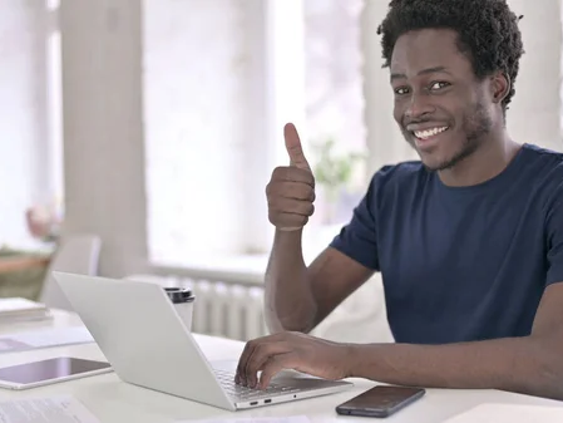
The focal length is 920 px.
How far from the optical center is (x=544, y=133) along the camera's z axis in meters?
2.02

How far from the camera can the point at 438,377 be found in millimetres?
1200

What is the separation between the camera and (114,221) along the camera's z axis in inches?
133

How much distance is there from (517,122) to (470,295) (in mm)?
639

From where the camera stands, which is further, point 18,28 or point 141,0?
point 18,28

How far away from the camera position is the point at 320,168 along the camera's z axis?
9.79 feet

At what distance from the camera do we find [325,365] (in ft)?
3.97

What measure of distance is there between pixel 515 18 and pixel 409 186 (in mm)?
361

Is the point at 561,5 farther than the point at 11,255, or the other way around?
the point at 11,255

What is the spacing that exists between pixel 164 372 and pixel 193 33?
225 cm

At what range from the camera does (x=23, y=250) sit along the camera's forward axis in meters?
3.81

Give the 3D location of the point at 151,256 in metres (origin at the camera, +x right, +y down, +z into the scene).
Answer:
(-0.46, 0.16, 3.24)

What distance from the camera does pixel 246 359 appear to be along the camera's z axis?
1187 mm

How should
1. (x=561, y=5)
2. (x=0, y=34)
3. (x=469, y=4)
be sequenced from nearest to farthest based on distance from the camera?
1. (x=469, y=4)
2. (x=561, y=5)
3. (x=0, y=34)

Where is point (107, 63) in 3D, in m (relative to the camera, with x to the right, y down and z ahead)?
(-0.63, -0.54, 3.37)

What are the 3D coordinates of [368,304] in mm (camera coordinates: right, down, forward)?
(225, 241, 2396)

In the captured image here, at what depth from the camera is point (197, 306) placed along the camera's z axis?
2.93m

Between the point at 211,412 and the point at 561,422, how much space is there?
0.40 meters

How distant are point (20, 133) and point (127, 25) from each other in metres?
1.54

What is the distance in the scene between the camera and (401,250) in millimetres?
1699

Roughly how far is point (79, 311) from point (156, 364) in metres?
0.18

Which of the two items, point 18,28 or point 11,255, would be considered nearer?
point 11,255

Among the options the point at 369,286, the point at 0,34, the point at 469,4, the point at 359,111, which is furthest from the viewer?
the point at 0,34
